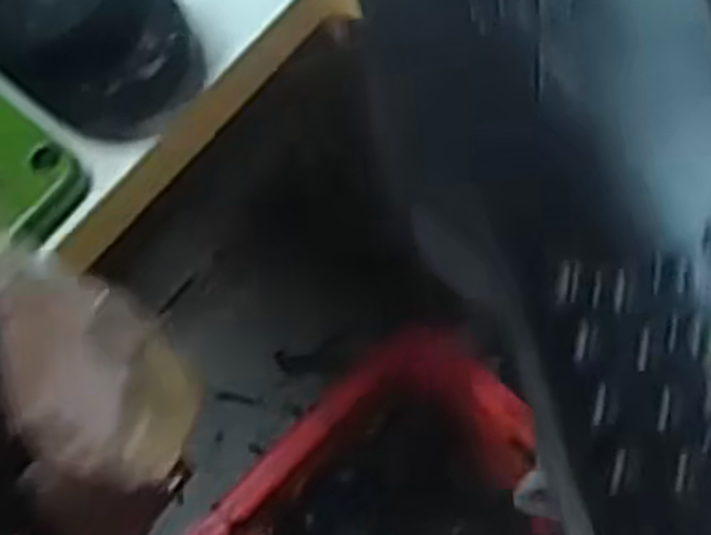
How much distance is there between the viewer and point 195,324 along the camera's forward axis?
1273 mm

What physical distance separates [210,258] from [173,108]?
74.6cm

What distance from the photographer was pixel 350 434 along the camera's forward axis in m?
1.152

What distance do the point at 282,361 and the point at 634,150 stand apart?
1.026 m

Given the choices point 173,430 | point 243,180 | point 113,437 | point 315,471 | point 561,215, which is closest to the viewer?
point 113,437

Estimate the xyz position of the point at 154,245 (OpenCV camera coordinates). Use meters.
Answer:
(-0.222, -0.025, 1.234)

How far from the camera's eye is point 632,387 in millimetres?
298

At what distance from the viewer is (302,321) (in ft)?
4.315

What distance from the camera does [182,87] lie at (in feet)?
1.746

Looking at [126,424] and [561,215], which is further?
[561,215]

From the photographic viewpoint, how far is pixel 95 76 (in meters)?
0.515

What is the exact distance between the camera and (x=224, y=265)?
1276mm

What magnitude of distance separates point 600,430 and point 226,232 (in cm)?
100.3

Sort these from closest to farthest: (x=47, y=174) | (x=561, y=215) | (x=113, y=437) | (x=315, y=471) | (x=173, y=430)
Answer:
(x=113, y=437) → (x=173, y=430) → (x=561, y=215) → (x=47, y=174) → (x=315, y=471)

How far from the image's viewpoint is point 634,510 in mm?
287

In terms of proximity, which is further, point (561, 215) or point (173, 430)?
point (561, 215)

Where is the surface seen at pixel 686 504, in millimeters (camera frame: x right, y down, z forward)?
(86, 61, 289)

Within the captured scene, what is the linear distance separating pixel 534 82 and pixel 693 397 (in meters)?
0.105

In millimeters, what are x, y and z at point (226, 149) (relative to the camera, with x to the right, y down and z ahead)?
(-145, -135, 1250)

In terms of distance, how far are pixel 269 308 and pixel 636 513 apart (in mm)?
1027

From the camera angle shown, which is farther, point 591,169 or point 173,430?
point 591,169

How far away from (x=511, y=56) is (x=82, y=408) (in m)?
0.207

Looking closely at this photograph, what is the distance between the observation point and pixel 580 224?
31.0 cm
